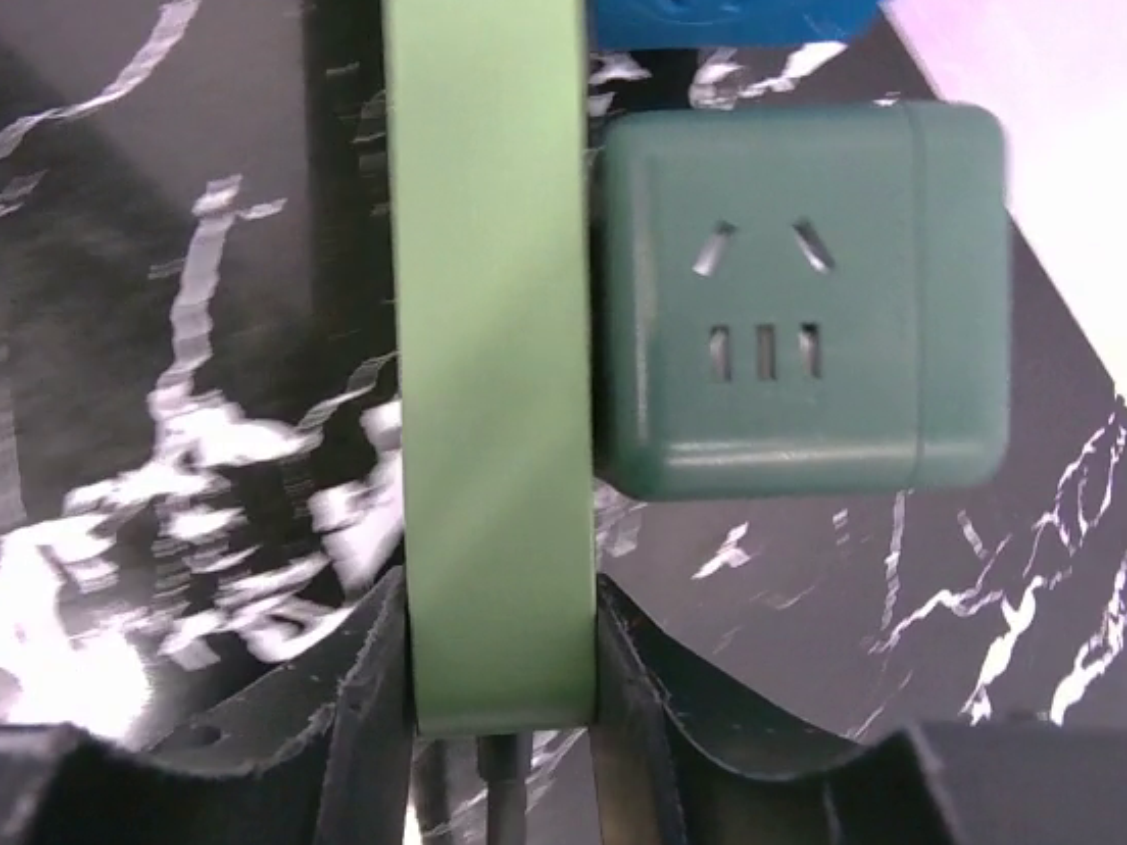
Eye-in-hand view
Quick check: the dark green plug wider than 4.5 inches?
=> no
distance camera the blue socket block at pixel 652,27
I need it in inches.
=> 5.9
